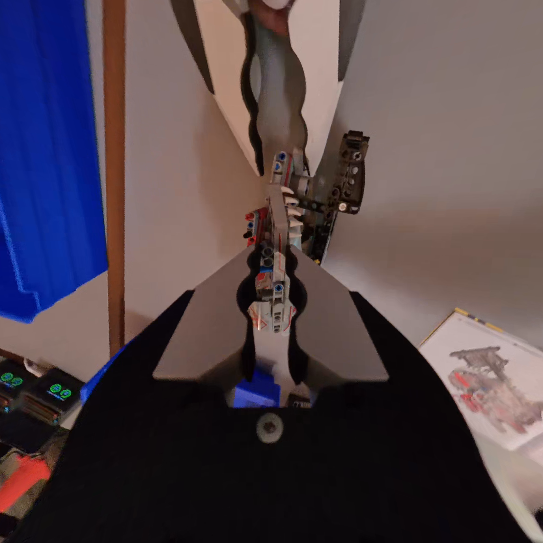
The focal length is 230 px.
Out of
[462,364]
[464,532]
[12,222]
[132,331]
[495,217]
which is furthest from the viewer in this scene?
[132,331]

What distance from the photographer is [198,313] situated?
8.5 centimetres

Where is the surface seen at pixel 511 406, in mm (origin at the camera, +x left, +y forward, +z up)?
(-283, 268, -159)

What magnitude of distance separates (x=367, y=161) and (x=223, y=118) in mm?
139

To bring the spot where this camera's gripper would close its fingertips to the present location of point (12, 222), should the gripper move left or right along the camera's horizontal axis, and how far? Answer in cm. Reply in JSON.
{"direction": "left", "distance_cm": 20.3}

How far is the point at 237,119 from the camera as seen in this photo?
155mm

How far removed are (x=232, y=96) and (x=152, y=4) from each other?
0.461ft

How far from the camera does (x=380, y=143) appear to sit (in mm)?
200

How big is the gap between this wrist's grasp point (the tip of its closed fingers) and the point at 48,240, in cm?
21.6

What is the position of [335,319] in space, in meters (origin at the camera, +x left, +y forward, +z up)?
(-0.023, 0.083, -0.018)

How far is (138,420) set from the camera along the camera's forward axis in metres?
0.055

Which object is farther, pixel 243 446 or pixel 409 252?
pixel 409 252

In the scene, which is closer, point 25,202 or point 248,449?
point 248,449

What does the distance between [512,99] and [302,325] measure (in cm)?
25.0

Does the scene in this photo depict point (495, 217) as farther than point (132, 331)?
No

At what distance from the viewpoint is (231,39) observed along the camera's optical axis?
0.406 ft

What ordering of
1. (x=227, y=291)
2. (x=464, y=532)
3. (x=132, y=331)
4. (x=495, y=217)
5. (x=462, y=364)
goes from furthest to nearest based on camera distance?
(x=132, y=331)
(x=462, y=364)
(x=495, y=217)
(x=227, y=291)
(x=464, y=532)

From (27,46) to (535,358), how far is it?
53.5cm

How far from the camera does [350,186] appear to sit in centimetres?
16.1

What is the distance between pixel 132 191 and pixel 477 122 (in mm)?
331

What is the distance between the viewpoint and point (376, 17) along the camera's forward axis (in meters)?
0.170

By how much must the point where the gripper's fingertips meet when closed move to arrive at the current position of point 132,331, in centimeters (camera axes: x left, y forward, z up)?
(20.6, 18.5, -10.3)

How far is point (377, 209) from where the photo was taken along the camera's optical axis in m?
0.221

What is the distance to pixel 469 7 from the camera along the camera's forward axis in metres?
0.161

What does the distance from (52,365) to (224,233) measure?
0.418m

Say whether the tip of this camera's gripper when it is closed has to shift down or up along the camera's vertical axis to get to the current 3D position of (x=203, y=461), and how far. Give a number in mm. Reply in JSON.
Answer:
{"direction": "down", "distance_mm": 52}

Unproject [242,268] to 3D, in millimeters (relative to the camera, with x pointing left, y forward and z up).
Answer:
(14, 111, 2)
